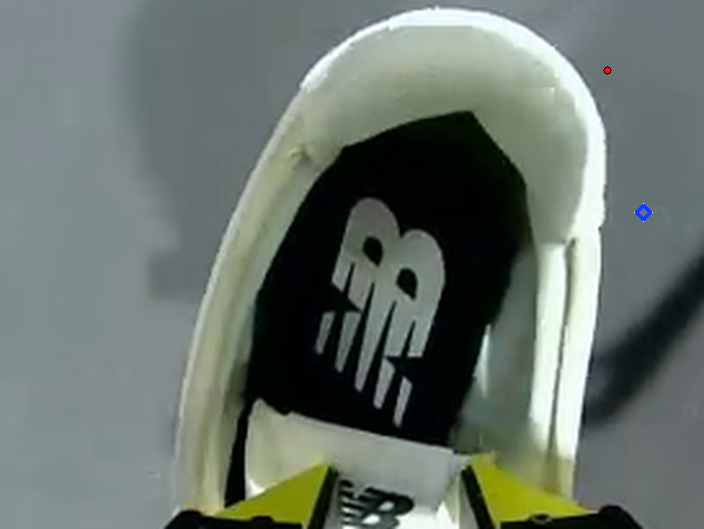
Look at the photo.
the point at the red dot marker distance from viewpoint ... 17.9 cm
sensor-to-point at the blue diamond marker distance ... 18.2 cm
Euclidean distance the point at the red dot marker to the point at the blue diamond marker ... 5.5 cm
